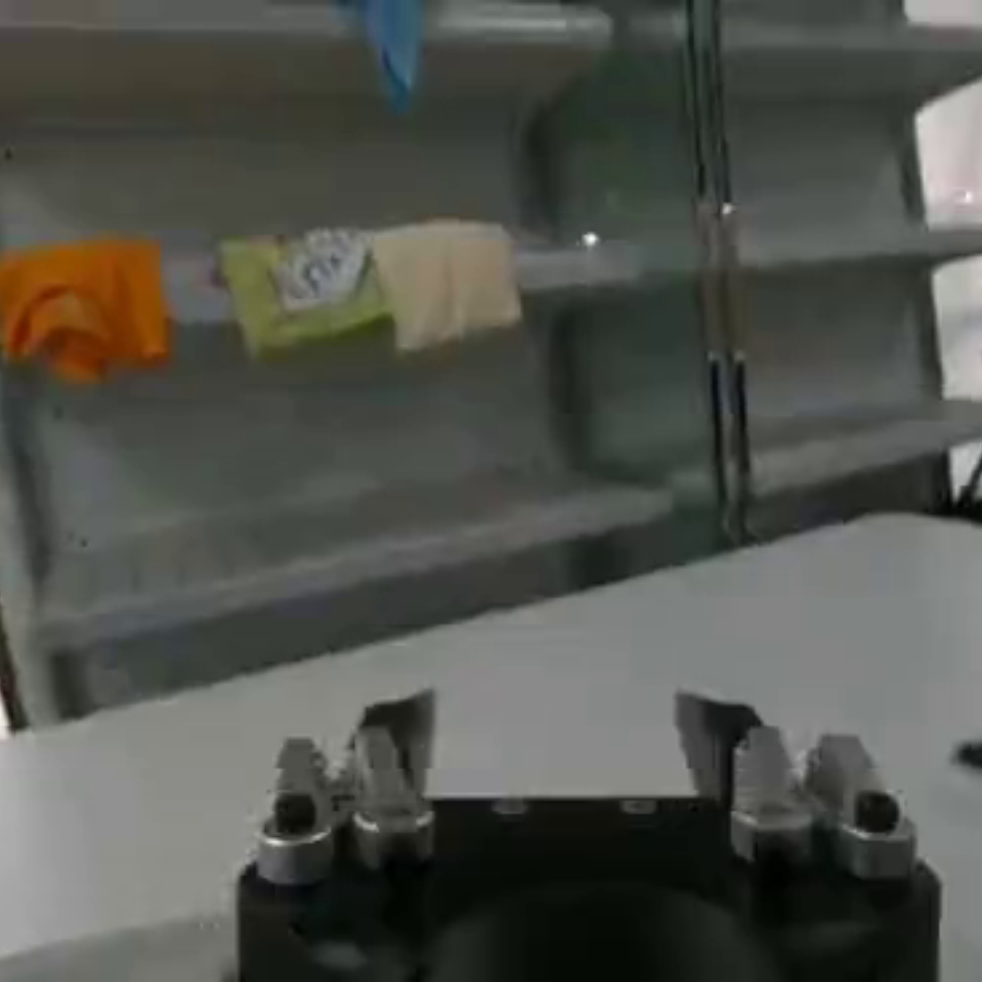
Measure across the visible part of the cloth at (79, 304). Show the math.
Real size ≈ 15.1 cm
Edges: (71, 247), (90, 379)
Size in the image = √((90 − 71)² + (379 − 247)²) = 133 px
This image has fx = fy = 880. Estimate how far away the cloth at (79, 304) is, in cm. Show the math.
Distance from the camera = focal length × real size ÷ size in the image = 880 × 15.1 ÷ 133 = 99.9 cm
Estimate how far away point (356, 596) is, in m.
1.51
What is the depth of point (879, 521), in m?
0.82
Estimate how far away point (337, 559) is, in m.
1.17
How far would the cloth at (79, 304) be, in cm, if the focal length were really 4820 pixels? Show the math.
Distance from the camera = focal length × real size ÷ size in the image = 4820 × 15.1 ÷ 133 = 547.2 cm
